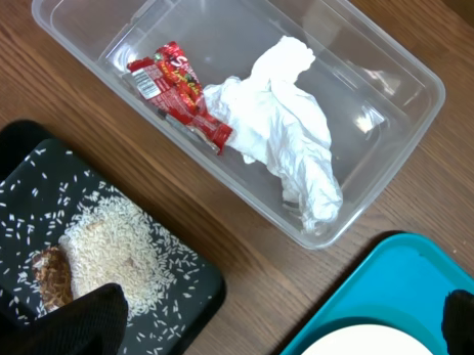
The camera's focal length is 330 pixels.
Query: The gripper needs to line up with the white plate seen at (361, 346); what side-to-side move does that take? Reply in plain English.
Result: That's 0.081 metres to the right.
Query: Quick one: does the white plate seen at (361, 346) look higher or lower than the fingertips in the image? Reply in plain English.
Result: In the image, the white plate seen at (361, 346) appears lower than the fingertips.
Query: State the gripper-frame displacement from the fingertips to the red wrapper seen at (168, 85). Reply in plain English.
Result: The red wrapper seen at (168, 85) is 0.125 metres to the left, 0.014 metres up and 0.287 metres forward.
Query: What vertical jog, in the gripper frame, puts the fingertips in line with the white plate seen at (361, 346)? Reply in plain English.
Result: For the arm to point straight at the white plate seen at (361, 346), its up/down shift in the gripper frame is 0.242 metres down.
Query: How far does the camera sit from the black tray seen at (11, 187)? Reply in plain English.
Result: Roughly 0.346 metres from the viewpoint.
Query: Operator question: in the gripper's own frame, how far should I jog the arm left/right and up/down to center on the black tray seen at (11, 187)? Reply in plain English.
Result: The in-plane displacement from the gripper axis to the black tray seen at (11, 187) amounts to 0.290 metres to the left and 0.082 metres down.
